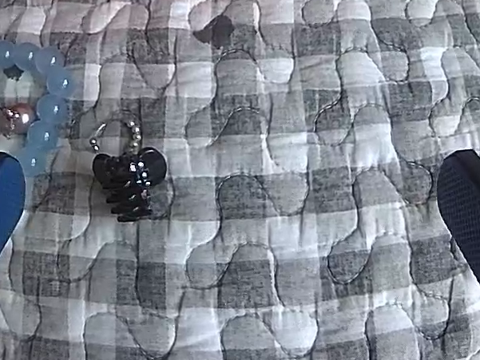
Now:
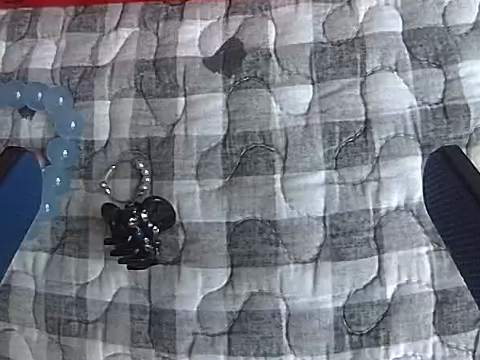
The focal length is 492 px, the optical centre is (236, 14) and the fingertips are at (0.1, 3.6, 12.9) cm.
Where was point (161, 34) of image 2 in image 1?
[153, 8]
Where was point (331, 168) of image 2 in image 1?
[311, 130]
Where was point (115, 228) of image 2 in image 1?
[112, 174]
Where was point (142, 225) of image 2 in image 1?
[139, 172]
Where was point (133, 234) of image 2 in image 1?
[132, 179]
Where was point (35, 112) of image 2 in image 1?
[23, 72]
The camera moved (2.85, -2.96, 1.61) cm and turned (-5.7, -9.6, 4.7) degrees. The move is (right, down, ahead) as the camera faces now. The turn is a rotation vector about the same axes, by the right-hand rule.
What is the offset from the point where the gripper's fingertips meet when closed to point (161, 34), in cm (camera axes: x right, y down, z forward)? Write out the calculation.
In image 1: (153, 8)
Lens distortion: small
Corrected for the turn = (153, 8) rotated by (5.7, 9.6, -4.7) degrees = (234, -37)
Disparity in x = 234 − 161 = 73 px
Pixels from centre = 234 − 236 = -2 px
Depth = (focal length × move right − pixels from centre × move ahead) ÷ disparity = (492 × 2.85 − (-2) × 1.61) ÷ 73 = (1402.2 − (-3.22)) ÷ 73 = 1405.42 ÷ 73 = 19.3 cm
Right of the camera = (x − centre x) × depth ÷ focal length = (161 − 236) × 19.3 ÷ 492 = -2.9 cm
Down from the camera = (y − centre y) × depth ÷ focal length = (34 − 14) × 19.3 ÷ 492 = 0.8 cm
Offset = (right, down, depth) − fingertips = (-2.9, 0.8, 19.3) − (0.1, 3.6, 12.9) = (-3.0, -2.8, 6.4) cm
If I closed now, would that point be between the fingertips? no
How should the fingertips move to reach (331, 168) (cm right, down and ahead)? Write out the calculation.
In image 1: (311, 130)
Lens distortion: small
Corrected for the turn = (311, 130) rotated by (5.7, 9.6, -4.7) degrees = (404, 73)
Disparity in y = 73 − 168 = -95 px
Pixels from centre = 73 − 14 = 59 px
Depth = (focal length × move down − pixels from centre × move ahead) ÷ disparity = (492 × (-2.96) − 59 × 1.61) ÷ (-95) = (-1456.32 − 94.99) ÷ (-95) = -1551.31 ÷ (-95) = 16.3 cm
Right of the camera ≈ 3.3 cm
Down from the camera ≈ 5.4 cm
Offset = (right, down, depth) − fingertips = (3.3, 5.4, 16.3) − (0.1, 3.6, 12.9) = (3.2, 1.8, 3.4) cm
If I closed now, would that point be between the fingertips? no
